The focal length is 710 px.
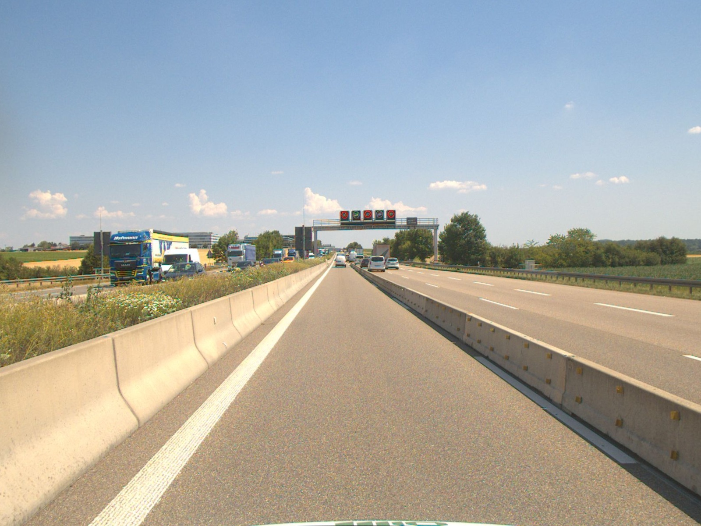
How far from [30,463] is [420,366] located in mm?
6578

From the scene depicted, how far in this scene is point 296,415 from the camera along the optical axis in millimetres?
7004

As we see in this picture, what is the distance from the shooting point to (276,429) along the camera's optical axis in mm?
6480

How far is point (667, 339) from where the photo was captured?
1411cm

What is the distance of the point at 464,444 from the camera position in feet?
19.9

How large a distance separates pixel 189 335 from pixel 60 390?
4333 millimetres

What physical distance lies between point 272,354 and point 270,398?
12.0 ft

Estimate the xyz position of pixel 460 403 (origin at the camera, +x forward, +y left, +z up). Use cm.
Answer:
(776, -121, -146)

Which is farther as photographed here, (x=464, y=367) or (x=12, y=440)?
(x=464, y=367)

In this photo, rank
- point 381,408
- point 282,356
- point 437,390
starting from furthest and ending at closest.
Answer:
point 282,356 > point 437,390 > point 381,408

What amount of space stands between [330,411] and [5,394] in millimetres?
3590

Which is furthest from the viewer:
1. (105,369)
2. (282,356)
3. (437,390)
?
(282,356)

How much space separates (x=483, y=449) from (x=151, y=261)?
163 ft

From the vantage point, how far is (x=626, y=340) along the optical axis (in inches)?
544

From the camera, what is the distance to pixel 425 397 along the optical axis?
8036 mm

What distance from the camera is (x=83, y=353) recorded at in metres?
5.64

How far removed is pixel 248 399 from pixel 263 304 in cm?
1083

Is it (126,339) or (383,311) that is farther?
(383,311)

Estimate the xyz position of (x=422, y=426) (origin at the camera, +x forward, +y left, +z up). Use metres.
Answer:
(6.61, -0.67, -1.45)

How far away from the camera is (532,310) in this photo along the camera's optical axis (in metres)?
21.7

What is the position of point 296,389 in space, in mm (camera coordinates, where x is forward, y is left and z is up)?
(8431, 644, -1434)

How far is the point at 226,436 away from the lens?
6100mm

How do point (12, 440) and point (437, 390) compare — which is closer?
point (12, 440)
